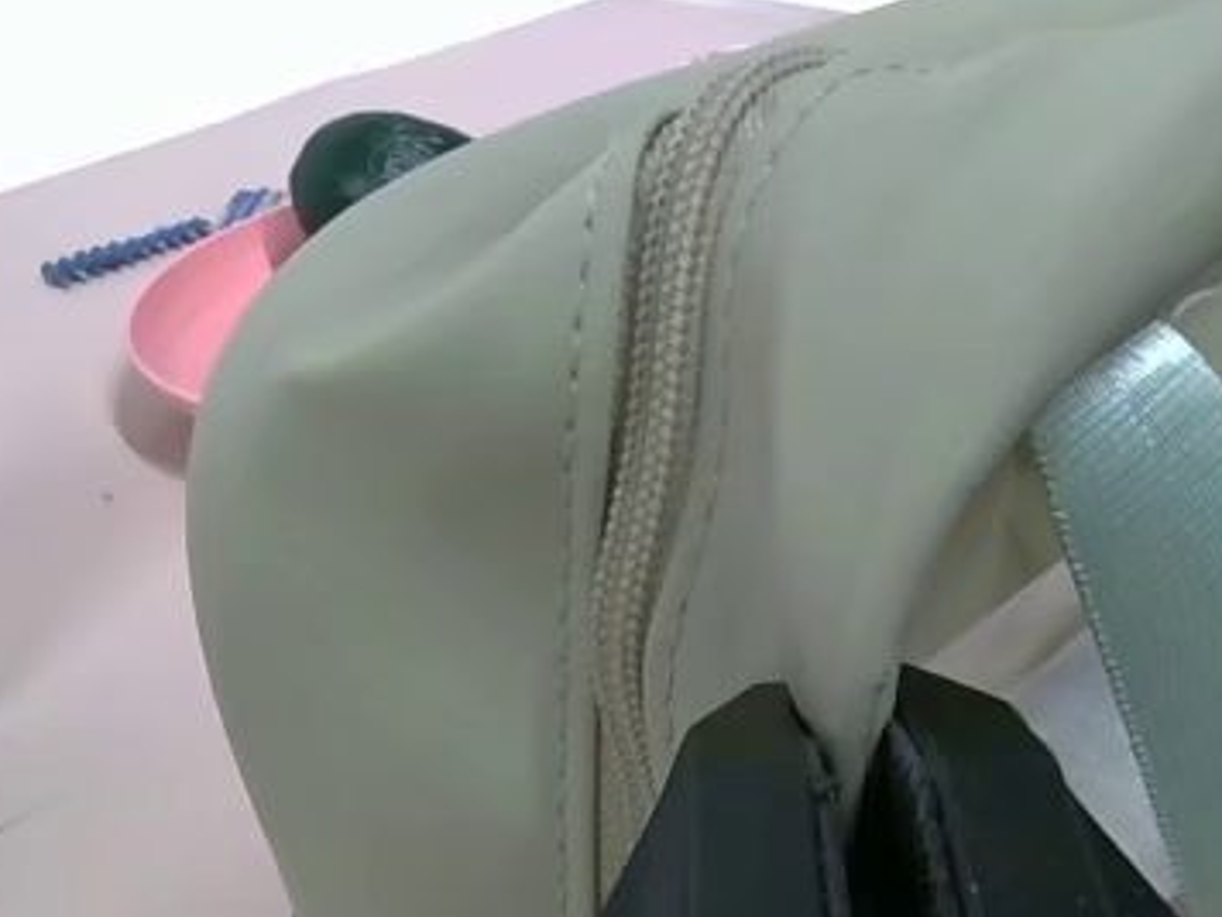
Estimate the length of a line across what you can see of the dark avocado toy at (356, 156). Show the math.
Real size ≈ 5.0 cm
Opposite edges: (294, 194), (421, 118)
Apparent size = √((421 - 294)² + (194 - 118)²) = 148 px
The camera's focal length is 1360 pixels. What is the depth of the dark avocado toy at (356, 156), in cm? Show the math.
Distance = focal length · real size / apparent size = 1360 · 5.0 / 148 = 45.9 cm
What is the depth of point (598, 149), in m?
0.123
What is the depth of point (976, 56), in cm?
11.5
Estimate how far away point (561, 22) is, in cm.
79.6
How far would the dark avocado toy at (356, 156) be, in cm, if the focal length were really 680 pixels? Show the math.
Distance = focal length · real size / apparent size = 680 · 5.0 / 148 = 23.0 cm
